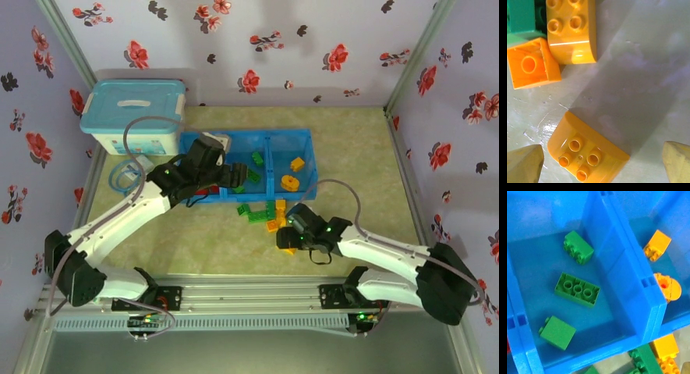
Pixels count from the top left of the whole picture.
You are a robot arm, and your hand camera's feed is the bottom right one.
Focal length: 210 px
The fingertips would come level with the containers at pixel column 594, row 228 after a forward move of 0.261 meters.
